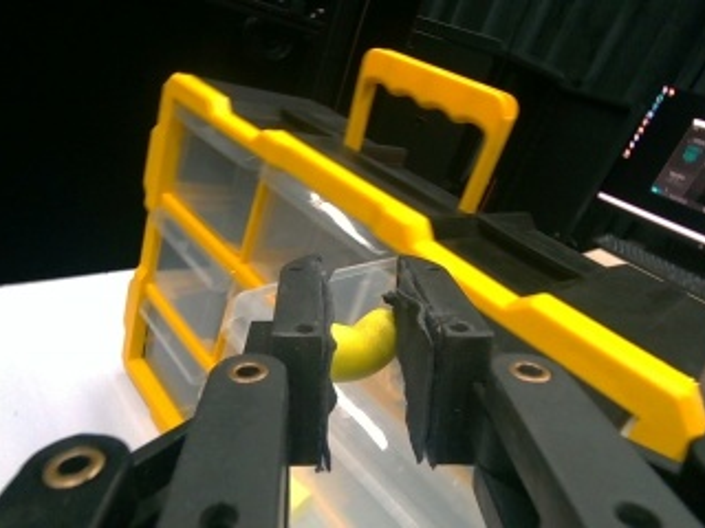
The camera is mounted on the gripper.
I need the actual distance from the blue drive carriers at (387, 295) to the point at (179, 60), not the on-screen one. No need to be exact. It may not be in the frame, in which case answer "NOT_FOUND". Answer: NOT_FOUND
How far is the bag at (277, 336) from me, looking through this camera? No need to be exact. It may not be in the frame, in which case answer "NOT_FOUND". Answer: NOT_FOUND
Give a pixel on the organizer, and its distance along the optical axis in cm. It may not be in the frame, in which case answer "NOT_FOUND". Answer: (534, 320), 20 cm
